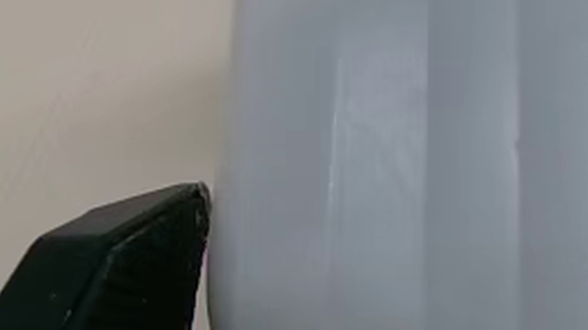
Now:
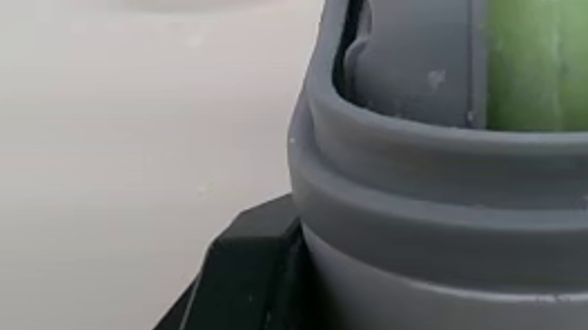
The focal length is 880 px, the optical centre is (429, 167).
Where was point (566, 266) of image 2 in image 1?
moved
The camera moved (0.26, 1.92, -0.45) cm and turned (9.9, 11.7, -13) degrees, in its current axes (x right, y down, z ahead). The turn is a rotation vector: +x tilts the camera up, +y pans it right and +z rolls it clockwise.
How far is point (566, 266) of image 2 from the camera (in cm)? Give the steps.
Same point in image 1: it moved, so can't triangulate
Estimated depth ≈ 6.4 cm
